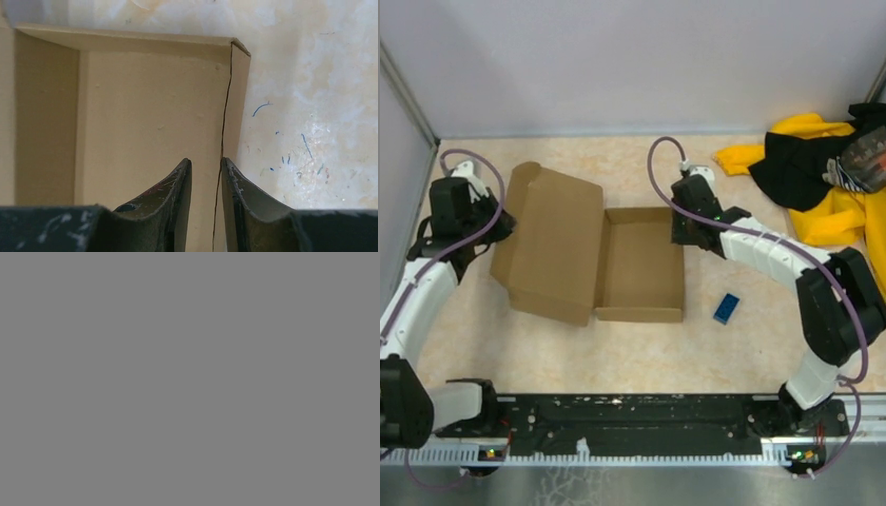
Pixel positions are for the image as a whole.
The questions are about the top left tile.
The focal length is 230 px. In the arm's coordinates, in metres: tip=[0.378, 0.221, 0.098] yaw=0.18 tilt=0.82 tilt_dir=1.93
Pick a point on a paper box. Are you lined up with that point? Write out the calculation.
Paper box: pixel (146, 119)
Going straight down, the gripper lands at: (222, 147)
Error right in the image ~ -0.078 m
Error up in the image ~ 0.026 m
Image right, in the arm's axes = (cos(yaw), sin(yaw)) = (cos(0.18), sin(0.18)) = (0.984, 0.179)
Image up, in the arm's axes = (-sin(yaw), cos(yaw)) = (-0.179, 0.984)
Move = error right * image right + error up * image up = -0.078 * (0.984, 0.179) + 0.026 * (-0.179, 0.984) = (-0.081, 0.012) m
Goal = tip + move = (0.378, 0.221) + (-0.081, 0.012) = (0.297, 0.233) m
Distance to move = sqrt((-0.081)**2 + 0.012**2) = 0.082 m
Lined up (within 0.02 m)? 0.082 >= 0.02, so no
